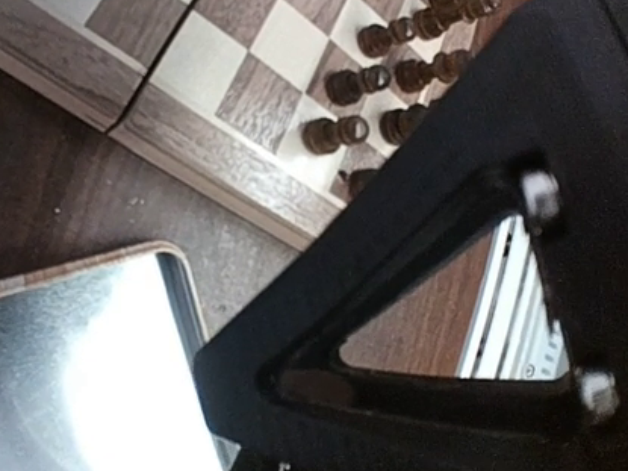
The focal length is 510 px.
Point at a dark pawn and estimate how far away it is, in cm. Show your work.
Position in the image: (345, 85)
Edges: (325, 90), (390, 81)
Size in pixels = √((390 − 325)² + (90 − 81)²) = 66 px
Physical size ≈ 2.8 cm
Depth = focal length × physical size ÷ size in pixels = 510 × 2.8 ÷ 66 = 21.6 cm
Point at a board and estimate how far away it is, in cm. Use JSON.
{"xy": [232, 93], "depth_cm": 18.9}
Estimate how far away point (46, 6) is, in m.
0.150
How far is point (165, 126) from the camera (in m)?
0.173
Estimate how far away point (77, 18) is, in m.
0.156
